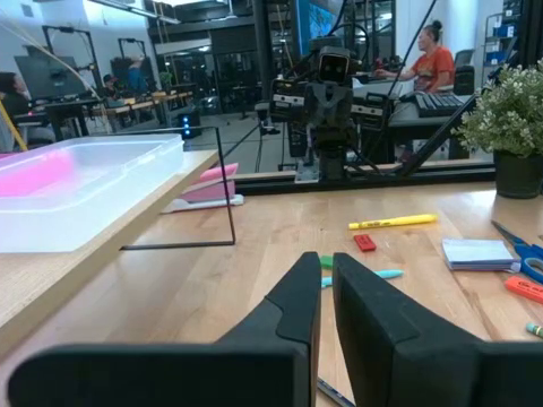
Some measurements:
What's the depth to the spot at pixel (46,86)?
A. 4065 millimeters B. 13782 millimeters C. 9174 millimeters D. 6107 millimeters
A
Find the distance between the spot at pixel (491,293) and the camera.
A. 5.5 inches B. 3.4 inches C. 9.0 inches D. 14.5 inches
D
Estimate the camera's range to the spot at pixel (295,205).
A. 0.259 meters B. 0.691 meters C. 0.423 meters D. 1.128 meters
B
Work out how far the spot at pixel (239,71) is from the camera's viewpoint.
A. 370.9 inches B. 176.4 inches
B
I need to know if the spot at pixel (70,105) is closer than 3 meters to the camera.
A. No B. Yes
A
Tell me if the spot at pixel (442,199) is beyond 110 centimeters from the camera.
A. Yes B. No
B
